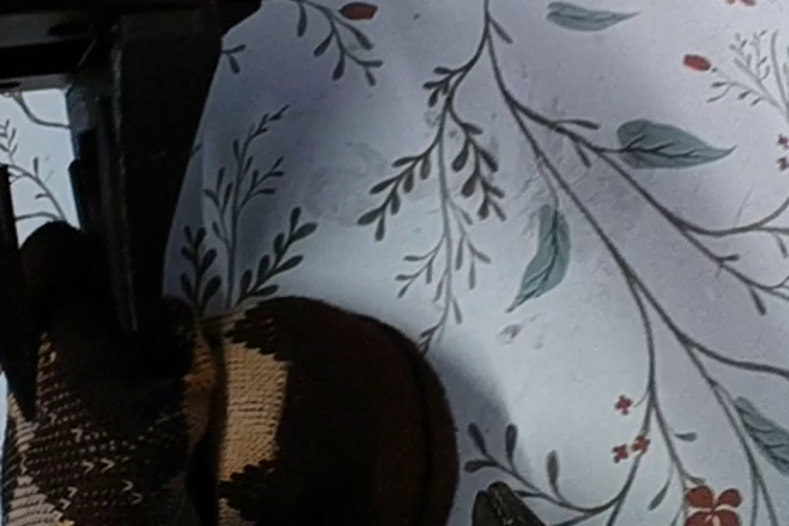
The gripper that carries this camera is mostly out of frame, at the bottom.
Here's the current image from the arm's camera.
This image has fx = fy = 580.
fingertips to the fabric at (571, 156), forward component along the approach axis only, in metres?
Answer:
0.065
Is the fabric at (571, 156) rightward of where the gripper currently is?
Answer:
yes
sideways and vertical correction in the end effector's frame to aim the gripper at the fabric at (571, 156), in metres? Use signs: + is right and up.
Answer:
0.059, 0.043
